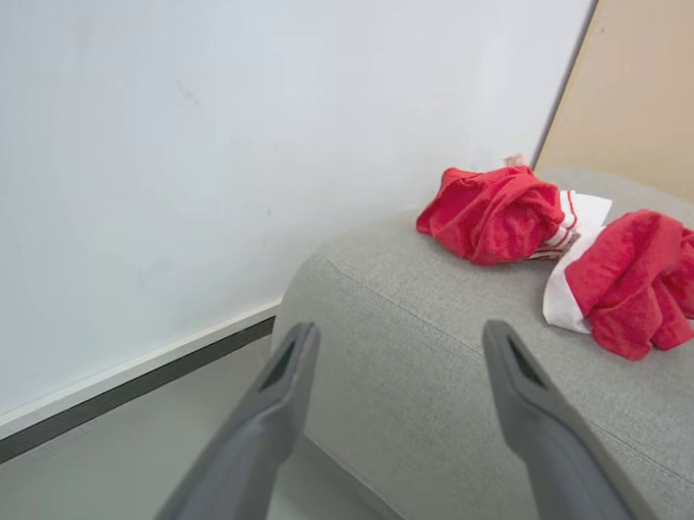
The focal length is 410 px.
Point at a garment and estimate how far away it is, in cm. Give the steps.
Location: (630, 277)
Edges: (610, 350), (671, 218)
Apparent size = sqrt((671 - 610)^2 + (350 - 218)^2) = 145 px
Real size ≈ 12.7 cm
Depth = focal length * real size / apparent size = 410 * 12.7 / 145 = 35.9 cm
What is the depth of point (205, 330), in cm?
67.8
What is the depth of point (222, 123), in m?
0.528
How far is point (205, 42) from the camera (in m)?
0.461
